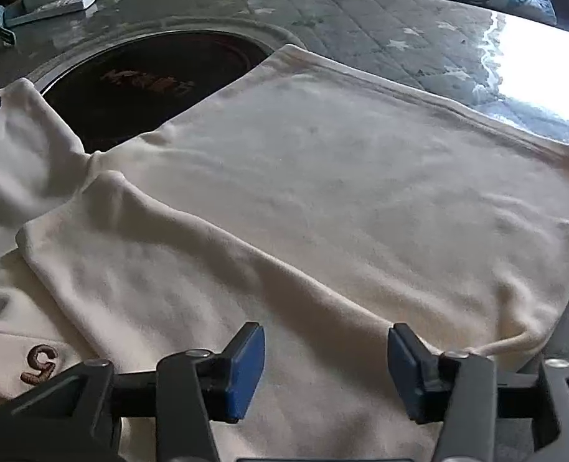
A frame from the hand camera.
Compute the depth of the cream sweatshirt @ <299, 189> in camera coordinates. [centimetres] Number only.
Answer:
25.6
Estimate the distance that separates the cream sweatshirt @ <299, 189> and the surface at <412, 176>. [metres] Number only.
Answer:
0.066
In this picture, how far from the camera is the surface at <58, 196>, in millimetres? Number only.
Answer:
275
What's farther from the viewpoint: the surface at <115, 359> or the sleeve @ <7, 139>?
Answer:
sleeve @ <7, 139>
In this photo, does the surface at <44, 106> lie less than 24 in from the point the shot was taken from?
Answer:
Yep
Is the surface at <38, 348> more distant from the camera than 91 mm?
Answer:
Yep
